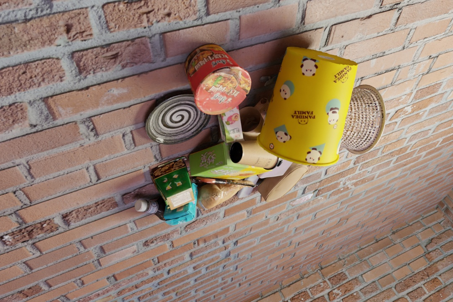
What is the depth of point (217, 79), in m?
0.832
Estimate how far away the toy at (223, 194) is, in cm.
131.6
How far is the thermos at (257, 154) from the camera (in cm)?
108.0
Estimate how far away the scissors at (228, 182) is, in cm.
121.0
